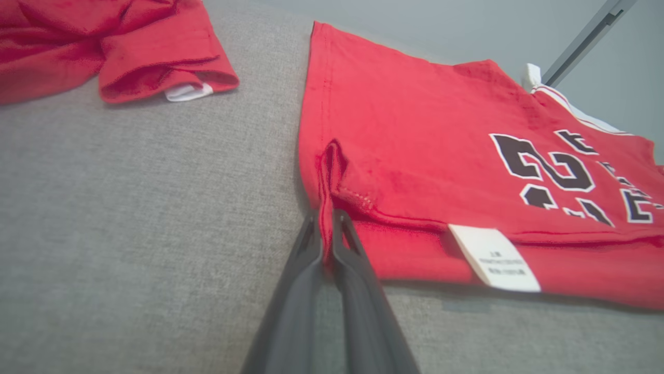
the depth at the white care label at x=495, y=258? Roughly is fine. Use a full sentence.
The distance from the camera to the white care label at x=495, y=258 is 11 cm.
So how far is pixel x=576, y=339 from the white care label at x=495, y=258? Roughly is fine. Use a full sentence.
The distance of pixel x=576, y=339 from the white care label at x=495, y=258 is about 6 cm.
Of pixel x=323, y=197 and pixel x=252, y=125, which is a longer way from the camera? Use a full sentence.
Of pixel x=323, y=197 and pixel x=252, y=125, the more distant from the viewpoint is pixel x=252, y=125.
